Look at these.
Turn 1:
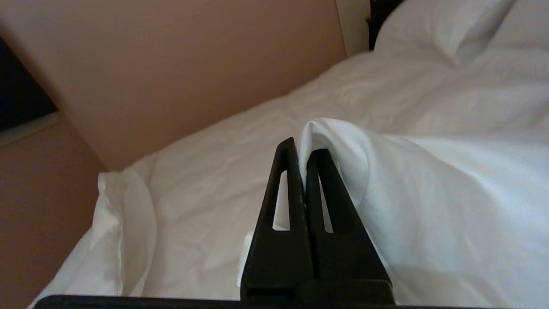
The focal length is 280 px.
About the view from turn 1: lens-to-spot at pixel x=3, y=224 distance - 1.24 m
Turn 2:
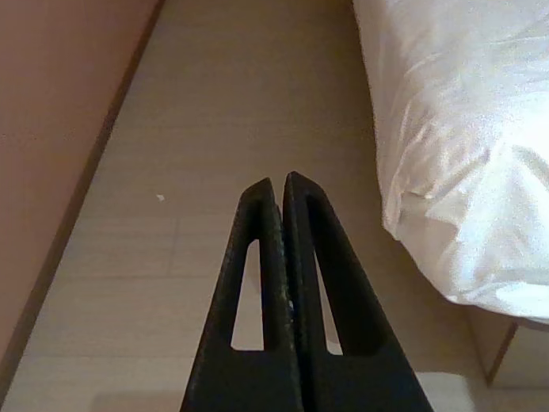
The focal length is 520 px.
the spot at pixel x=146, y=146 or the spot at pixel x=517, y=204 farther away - the spot at pixel x=146, y=146
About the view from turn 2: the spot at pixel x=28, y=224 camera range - 1.05 m
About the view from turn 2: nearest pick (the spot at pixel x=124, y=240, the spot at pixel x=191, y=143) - the spot at pixel x=124, y=240
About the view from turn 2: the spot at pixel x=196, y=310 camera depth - 1.05 m
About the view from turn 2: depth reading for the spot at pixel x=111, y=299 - 1.08 m
